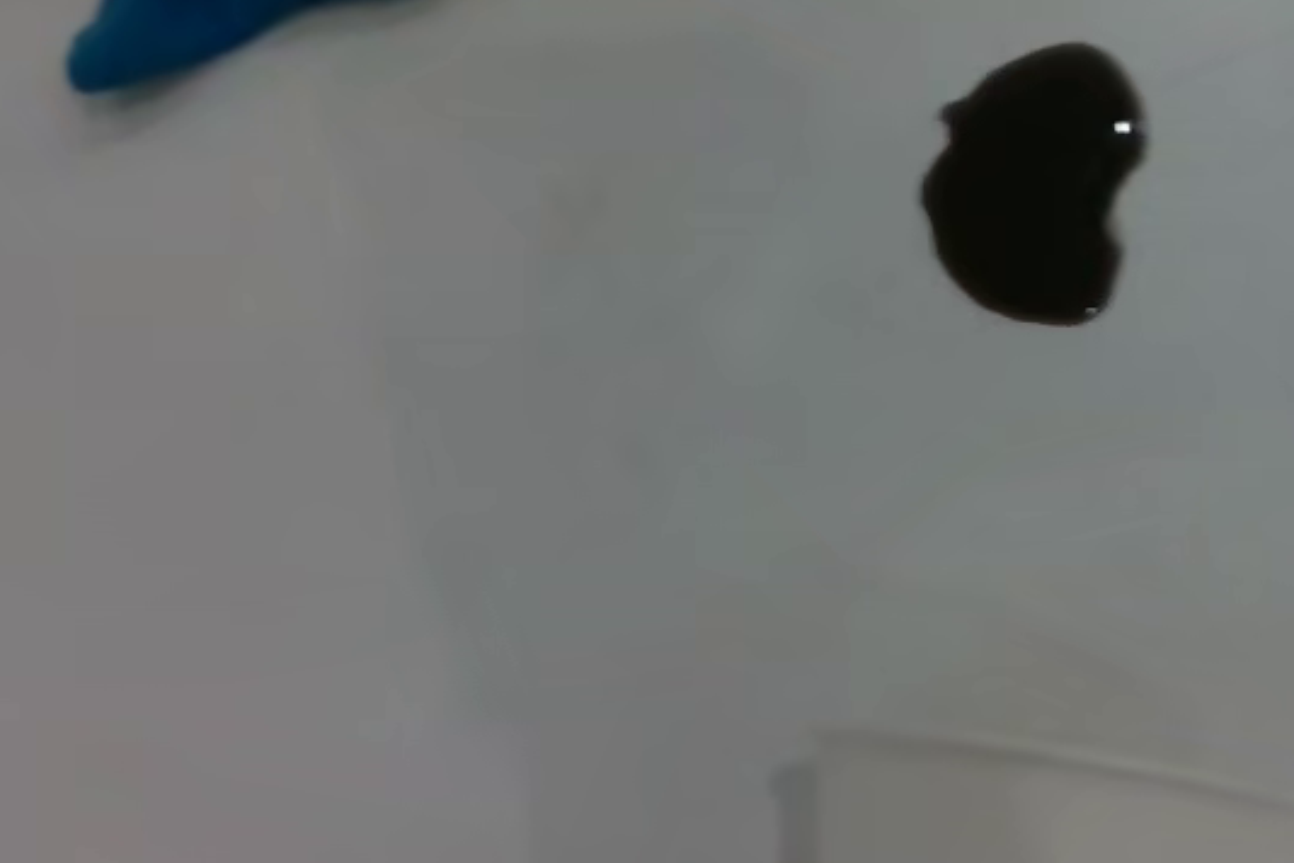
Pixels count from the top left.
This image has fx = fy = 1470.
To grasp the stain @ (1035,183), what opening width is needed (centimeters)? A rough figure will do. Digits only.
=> 4
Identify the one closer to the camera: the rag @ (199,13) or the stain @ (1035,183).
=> stain
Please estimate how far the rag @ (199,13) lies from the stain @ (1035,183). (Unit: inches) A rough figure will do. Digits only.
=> 8
